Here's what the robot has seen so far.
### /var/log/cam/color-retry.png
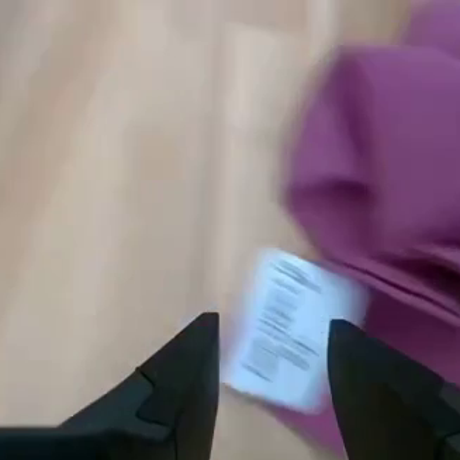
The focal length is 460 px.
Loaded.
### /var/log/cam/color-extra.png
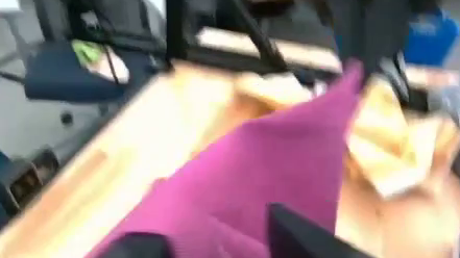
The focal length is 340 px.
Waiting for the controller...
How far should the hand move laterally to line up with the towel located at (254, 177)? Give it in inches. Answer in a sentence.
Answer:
That's 0.6 inches right.
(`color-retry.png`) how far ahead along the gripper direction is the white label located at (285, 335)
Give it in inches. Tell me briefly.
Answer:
Estimated 2.1 inches.
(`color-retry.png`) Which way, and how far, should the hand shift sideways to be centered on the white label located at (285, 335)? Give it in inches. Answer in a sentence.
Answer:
That's 0.4 inches right.
